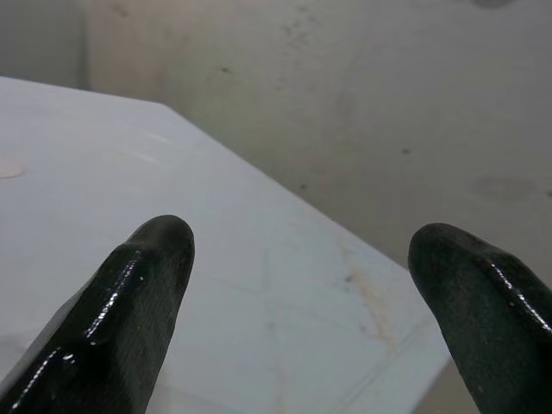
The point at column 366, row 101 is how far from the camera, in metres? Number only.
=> 0.767
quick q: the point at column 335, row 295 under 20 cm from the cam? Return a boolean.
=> False
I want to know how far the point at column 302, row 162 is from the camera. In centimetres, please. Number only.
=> 83.3
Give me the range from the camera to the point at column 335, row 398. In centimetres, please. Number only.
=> 22.5
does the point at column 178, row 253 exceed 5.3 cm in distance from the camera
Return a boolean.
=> True
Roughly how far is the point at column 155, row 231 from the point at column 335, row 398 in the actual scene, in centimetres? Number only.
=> 19.2
